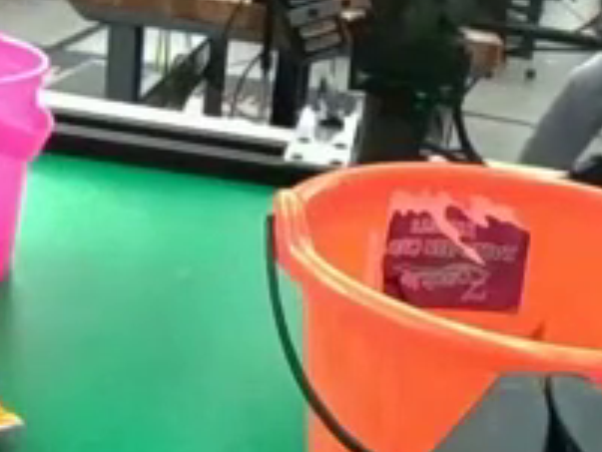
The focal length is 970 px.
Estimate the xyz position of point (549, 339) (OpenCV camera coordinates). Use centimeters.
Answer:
(10.1, 4.6, 38.3)

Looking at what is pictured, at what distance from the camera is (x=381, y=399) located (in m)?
0.256

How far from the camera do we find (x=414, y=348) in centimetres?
24.3

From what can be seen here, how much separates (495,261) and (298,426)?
4.90 inches

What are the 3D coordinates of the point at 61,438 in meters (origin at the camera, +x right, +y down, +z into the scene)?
(-0.096, 0.088, 0.418)

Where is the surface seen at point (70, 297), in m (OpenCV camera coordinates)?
(-0.120, 0.039, 0.545)

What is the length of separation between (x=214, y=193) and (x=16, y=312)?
23.5 centimetres

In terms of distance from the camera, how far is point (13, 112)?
52.7cm

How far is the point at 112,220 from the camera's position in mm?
657

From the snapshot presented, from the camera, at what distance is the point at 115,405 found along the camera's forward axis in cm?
44.7

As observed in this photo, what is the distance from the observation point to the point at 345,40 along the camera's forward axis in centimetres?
59.3

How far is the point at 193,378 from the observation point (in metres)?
0.476

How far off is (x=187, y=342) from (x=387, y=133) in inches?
11.85

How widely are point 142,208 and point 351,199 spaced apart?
35.4 cm

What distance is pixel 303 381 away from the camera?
0.935 feet

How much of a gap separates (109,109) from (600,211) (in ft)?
1.878

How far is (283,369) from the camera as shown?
19.26 inches

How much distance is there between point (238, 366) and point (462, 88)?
1.102ft
